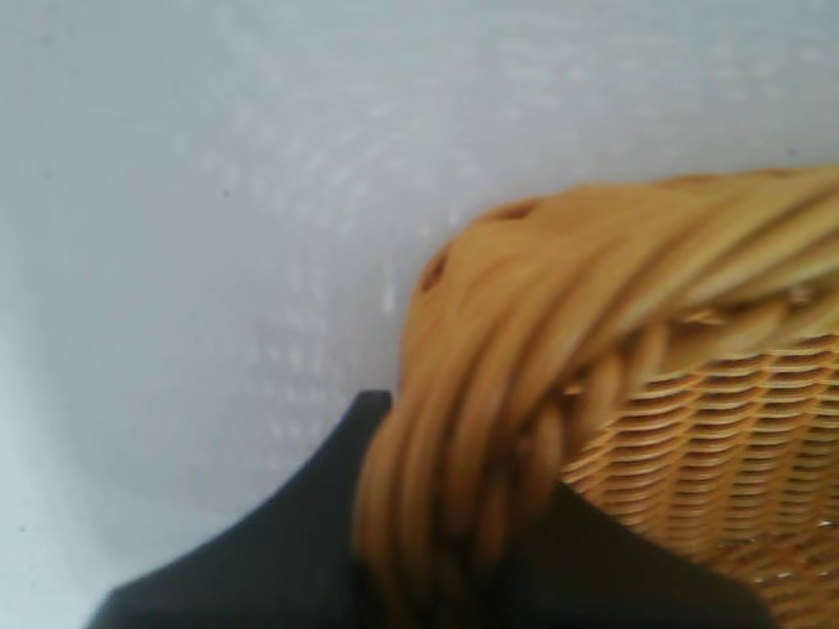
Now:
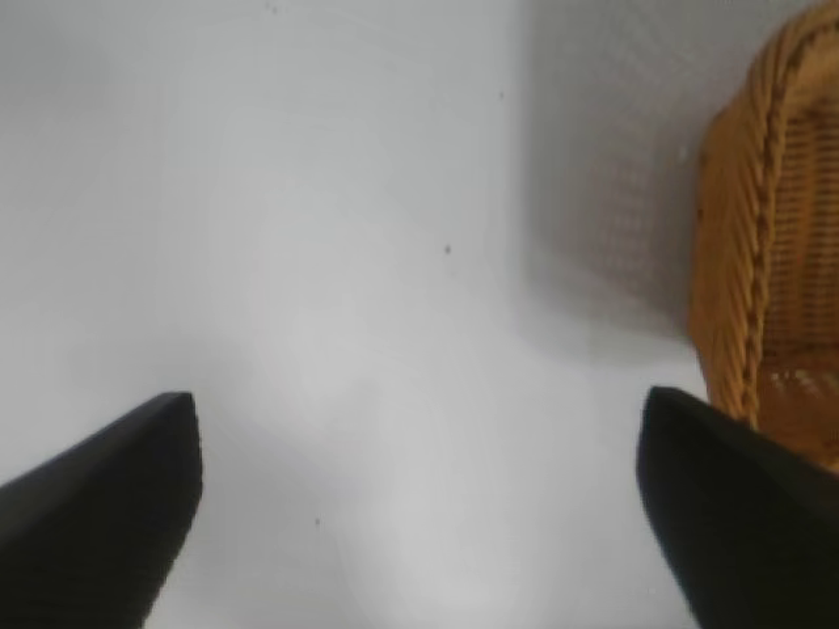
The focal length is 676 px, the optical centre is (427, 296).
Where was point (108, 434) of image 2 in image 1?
on the gripper
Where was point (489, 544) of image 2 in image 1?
out of view
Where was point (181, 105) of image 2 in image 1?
out of view
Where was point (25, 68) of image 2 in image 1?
out of view
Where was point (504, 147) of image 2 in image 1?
out of view
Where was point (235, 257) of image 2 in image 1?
out of view
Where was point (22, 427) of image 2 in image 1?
out of view
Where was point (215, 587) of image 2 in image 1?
out of view
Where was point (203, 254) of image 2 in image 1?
out of view
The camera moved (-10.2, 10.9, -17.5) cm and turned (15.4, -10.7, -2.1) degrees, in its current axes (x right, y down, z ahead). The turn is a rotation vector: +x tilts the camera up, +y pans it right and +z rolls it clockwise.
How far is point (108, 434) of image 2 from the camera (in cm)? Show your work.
Same point in image 1: it moves with the camera, so can't triangulate
Depth ≈ 10.1 cm
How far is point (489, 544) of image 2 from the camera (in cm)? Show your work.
Same point in image 1: out of view, so can't triangulate
Depth ≈ 36.9 cm
